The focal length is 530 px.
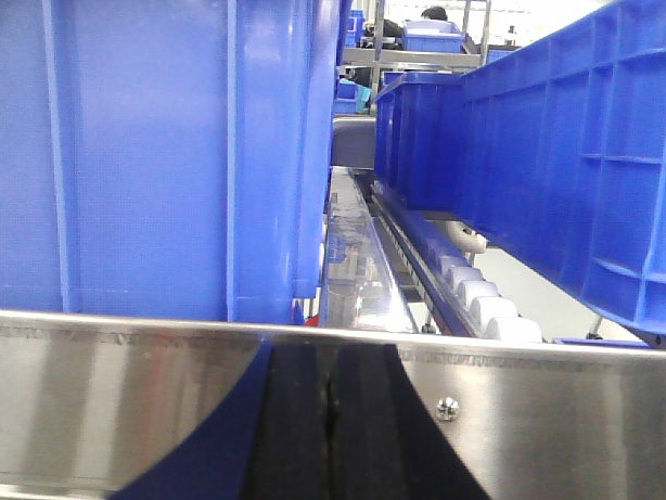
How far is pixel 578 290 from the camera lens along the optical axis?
1.032 feet

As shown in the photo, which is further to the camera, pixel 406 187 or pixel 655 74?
pixel 406 187

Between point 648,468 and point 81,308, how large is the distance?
24.7cm

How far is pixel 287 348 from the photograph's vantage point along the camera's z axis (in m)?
0.10

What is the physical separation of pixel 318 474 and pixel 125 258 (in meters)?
0.18

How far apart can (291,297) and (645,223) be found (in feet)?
0.57

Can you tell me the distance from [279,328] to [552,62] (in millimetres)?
265

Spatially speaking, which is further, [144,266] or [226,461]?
[144,266]

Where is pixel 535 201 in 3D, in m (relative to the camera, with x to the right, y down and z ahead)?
(0.148, -0.036, 0.397)

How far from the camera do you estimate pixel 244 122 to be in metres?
0.22

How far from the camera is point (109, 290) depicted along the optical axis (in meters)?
0.23

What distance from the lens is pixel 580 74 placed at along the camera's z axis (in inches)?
12.62

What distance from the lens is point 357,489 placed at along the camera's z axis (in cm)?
6.9

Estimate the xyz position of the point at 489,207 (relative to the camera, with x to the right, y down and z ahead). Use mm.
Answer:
(143, -39, 492)

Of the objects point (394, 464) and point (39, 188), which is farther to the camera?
point (39, 188)

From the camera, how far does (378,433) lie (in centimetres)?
8.1

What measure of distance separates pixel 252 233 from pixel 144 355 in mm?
71

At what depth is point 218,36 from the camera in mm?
209

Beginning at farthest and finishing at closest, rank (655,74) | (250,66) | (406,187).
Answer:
(406,187), (655,74), (250,66)

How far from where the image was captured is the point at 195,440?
0.08m

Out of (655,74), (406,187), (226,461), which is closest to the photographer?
(226,461)

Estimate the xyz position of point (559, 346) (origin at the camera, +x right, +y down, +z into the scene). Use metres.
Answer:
(0.095, 0.041, 0.232)

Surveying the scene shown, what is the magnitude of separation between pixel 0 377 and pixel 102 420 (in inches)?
1.92
